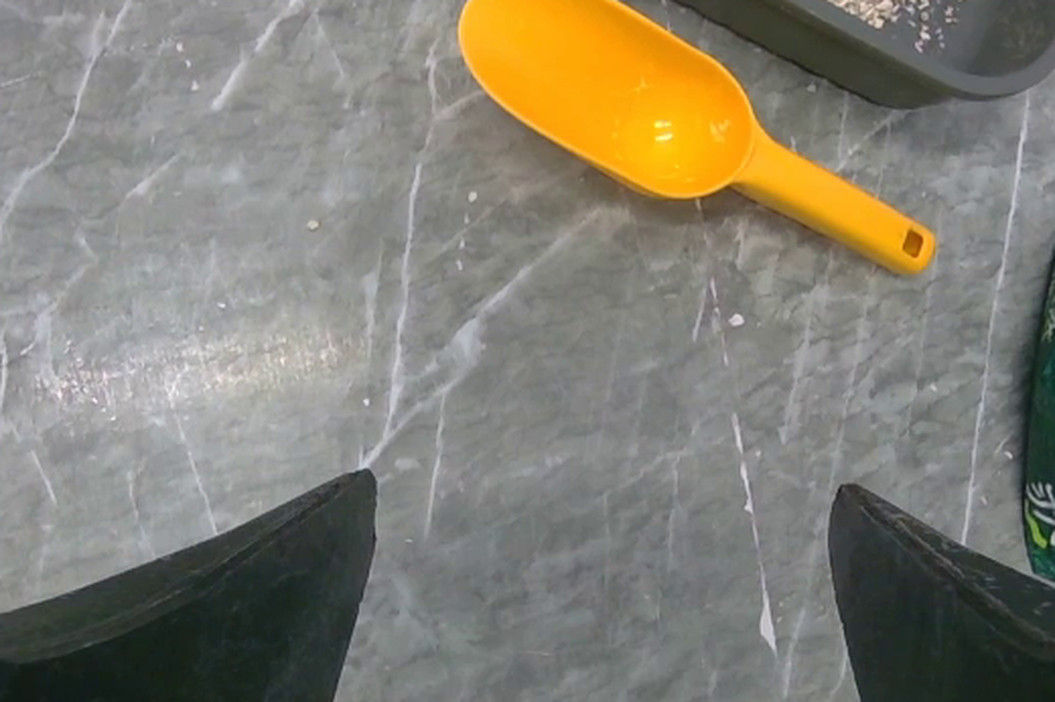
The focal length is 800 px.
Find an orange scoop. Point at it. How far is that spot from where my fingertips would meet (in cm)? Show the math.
Where the fingertips would meet: pixel (600, 495), depth ≈ 14.9 cm
Orange scoop: pixel (609, 86), depth ≈ 31.8 cm
Forward = object depth - fingertip depth = 31.8 - 14.9 = 16.9 cm
Right of the fingertips ≈ -0.3 cm
Down from the fingertips ≈ -14.4 cm
Straight-line distance = √(forward² + right² + down²) = √(16.9² + (-0.3)² + (-14.4)²) = 22.2 cm
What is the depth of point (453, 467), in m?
0.324
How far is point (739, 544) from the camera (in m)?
0.359
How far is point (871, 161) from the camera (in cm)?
38.9
